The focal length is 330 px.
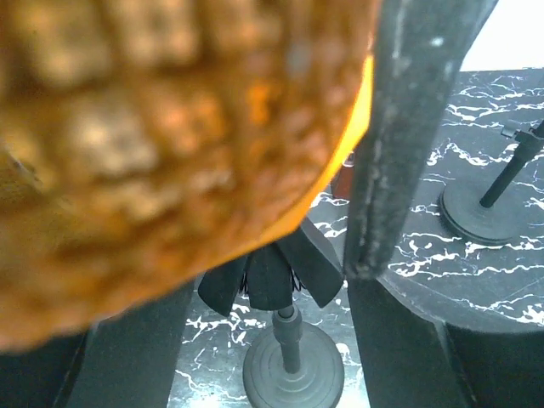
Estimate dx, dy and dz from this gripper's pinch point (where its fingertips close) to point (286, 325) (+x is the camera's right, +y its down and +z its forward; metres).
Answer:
(0.013, 0.079, 0.130)

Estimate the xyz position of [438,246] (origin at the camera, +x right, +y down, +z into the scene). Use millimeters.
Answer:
(226, 53, 452)

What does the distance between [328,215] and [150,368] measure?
41.0cm

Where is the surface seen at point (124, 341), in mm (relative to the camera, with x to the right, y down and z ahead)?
(-36, 33, 80)

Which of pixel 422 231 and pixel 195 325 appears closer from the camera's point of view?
pixel 195 325

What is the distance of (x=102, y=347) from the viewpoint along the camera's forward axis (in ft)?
0.23

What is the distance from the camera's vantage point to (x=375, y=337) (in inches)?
4.23

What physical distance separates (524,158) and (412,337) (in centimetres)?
40.7

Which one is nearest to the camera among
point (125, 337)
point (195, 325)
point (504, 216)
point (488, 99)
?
point (125, 337)

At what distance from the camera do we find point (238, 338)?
0.40 m

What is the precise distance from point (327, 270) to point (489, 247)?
0.41 m

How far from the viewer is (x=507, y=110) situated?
0.60 metres

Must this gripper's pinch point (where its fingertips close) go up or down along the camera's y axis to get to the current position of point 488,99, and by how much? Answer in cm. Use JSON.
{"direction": "up", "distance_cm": 22.3}

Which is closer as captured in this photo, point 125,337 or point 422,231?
point 125,337

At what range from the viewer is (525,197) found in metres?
0.49

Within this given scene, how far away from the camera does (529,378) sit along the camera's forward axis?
4.9 centimetres

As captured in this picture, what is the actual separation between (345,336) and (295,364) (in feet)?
0.24

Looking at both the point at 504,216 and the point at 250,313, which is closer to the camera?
the point at 250,313

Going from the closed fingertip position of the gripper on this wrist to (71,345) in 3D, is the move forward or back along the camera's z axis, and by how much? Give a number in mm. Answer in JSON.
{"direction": "back", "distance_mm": 90}

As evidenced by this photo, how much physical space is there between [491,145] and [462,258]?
234 mm

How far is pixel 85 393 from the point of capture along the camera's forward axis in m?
0.07

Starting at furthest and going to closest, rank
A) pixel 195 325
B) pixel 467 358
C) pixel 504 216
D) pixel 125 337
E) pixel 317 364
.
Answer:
pixel 504 216 → pixel 195 325 → pixel 317 364 → pixel 125 337 → pixel 467 358

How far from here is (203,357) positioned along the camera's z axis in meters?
0.39

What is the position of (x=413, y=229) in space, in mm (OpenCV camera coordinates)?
(199, 32, 468)

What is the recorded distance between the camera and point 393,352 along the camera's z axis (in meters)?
0.09

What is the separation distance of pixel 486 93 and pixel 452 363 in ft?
2.36

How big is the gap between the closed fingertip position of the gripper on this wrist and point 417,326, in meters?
0.08
